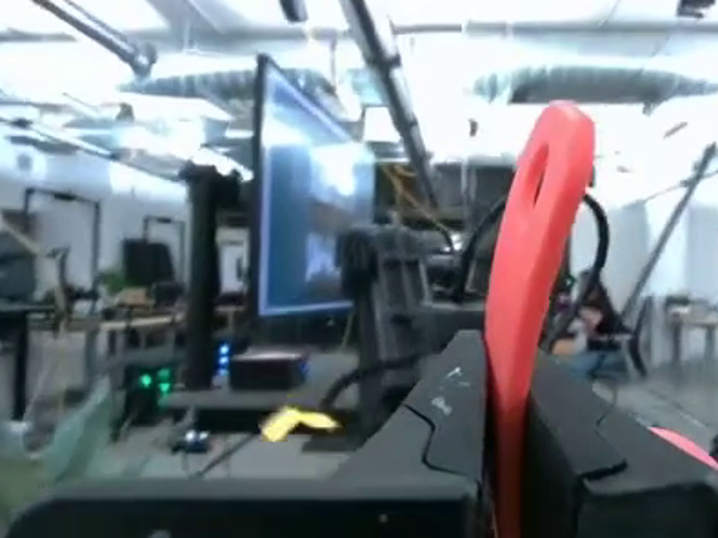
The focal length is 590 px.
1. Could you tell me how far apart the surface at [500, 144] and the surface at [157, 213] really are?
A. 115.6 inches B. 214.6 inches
A
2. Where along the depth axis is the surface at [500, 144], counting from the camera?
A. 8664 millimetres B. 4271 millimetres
B
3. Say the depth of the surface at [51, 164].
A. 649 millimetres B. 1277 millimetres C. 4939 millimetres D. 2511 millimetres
C
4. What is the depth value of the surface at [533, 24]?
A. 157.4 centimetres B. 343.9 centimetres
B
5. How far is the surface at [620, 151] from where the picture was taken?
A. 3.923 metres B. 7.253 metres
A
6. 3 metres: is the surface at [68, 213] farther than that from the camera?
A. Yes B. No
A
